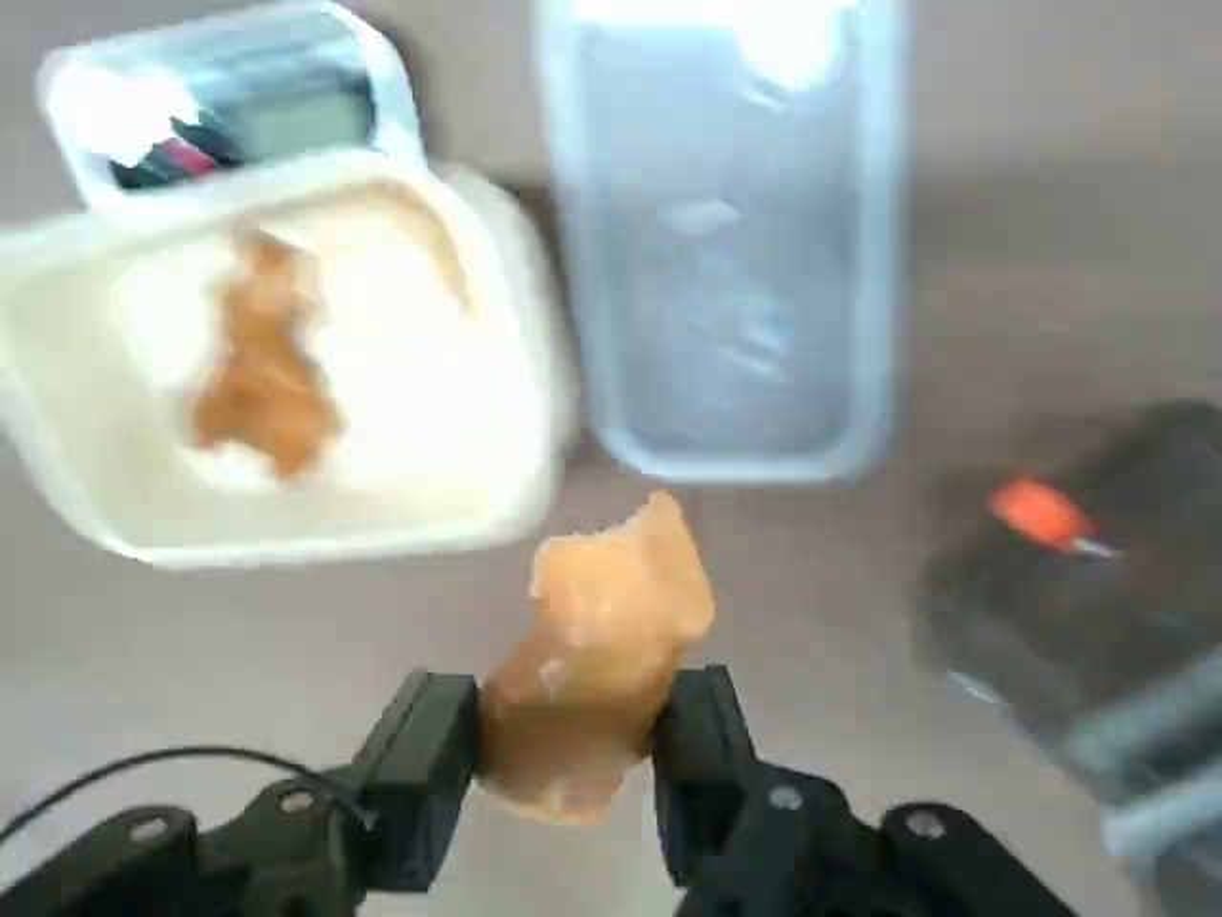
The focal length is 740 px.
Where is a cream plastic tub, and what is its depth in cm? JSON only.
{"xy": [461, 402], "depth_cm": 28.1}
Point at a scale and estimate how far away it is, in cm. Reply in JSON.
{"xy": [159, 109], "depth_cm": 28.0}
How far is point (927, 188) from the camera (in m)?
0.245
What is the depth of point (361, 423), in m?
0.294
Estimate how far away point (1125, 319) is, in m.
0.248
